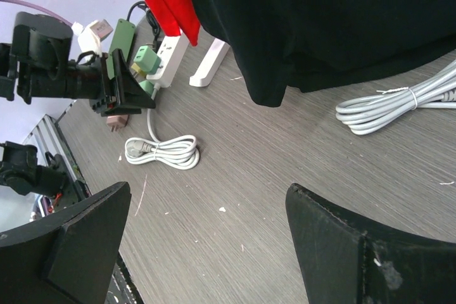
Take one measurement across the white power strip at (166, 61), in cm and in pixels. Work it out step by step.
Physical size ≈ 11.8 cm
Opposite edges: (157, 84), (178, 36)
Size in pixels = √((178 - 157)² + (84 - 36)²) = 52 px
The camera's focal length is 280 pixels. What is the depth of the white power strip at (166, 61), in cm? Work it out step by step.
Distance from the camera = focal length × physical size / size in pixels = 280 × 11.8 / 52 = 63.5 cm
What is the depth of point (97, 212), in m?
0.108
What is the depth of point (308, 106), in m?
0.409
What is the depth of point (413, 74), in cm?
35.3
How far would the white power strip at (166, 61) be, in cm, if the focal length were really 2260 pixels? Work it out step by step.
Distance from the camera = focal length × physical size / size in pixels = 2260 × 11.8 / 52 = 512.8 cm
